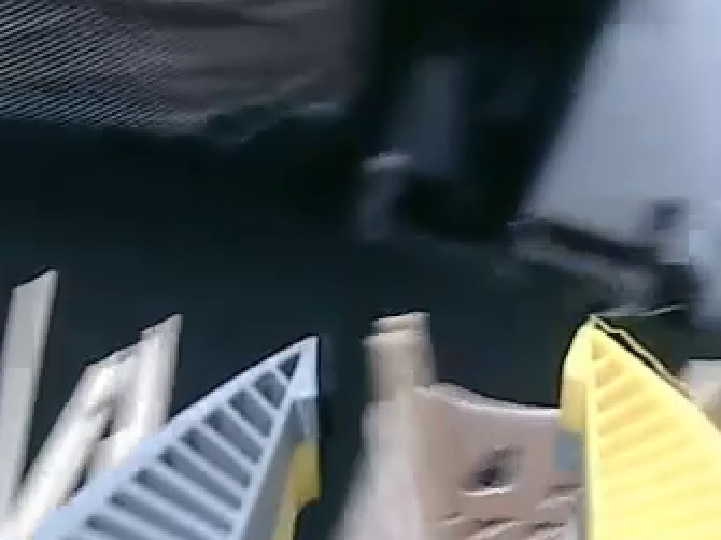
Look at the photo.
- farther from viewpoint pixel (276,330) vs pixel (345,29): pixel (345,29)
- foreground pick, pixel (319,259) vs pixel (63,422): pixel (63,422)
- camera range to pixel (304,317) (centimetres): 46.9
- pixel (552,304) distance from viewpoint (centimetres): 53.6
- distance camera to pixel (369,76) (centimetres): 61.0
